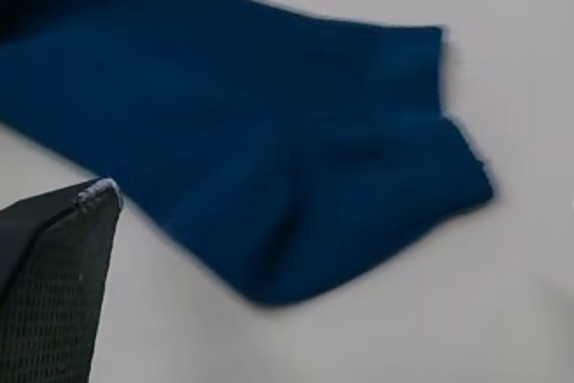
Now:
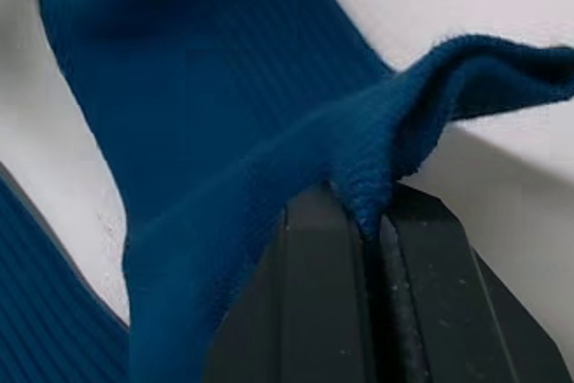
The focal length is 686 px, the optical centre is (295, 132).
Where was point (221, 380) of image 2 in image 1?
on the gripper
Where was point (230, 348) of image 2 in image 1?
on the gripper
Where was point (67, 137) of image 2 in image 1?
out of view
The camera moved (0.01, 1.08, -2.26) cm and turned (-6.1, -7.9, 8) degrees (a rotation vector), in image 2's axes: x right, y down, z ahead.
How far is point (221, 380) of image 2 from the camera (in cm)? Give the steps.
Match in image 1: it moves with the camera, so can't triangulate
Estimated depth ≈ 6.1 cm
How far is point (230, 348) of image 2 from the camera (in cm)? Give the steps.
Match in image 1: it moves with the camera, so can't triangulate
Estimated depth ≈ 6.3 cm
